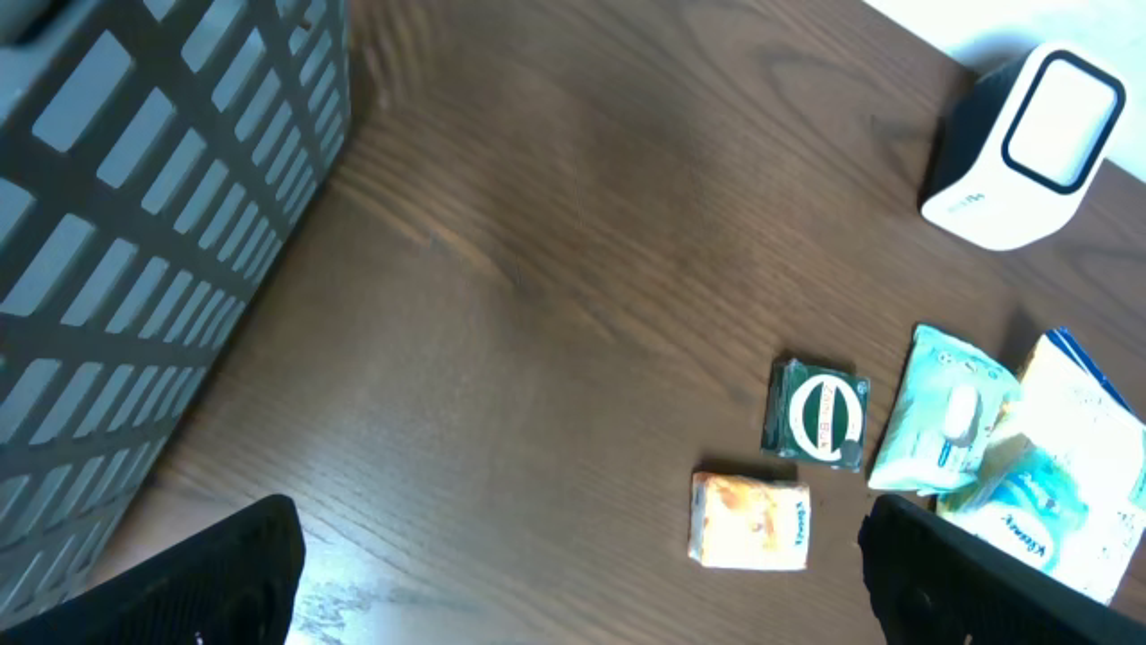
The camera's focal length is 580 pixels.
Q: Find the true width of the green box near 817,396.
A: 65 mm
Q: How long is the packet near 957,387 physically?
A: 112 mm
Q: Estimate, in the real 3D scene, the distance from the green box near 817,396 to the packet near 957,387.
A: 104 mm
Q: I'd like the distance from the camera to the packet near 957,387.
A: 397 mm
